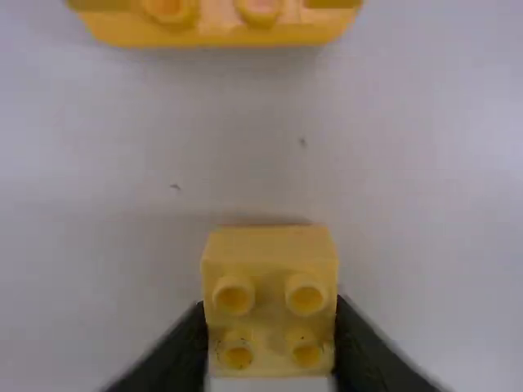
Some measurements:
Q: How far apart are the fingertips and the yellow four-stud block at (270, 278)?
[A] 5.2 centimeters [B] 10.2 centimeters [C] 2.7 centimeters
A: C
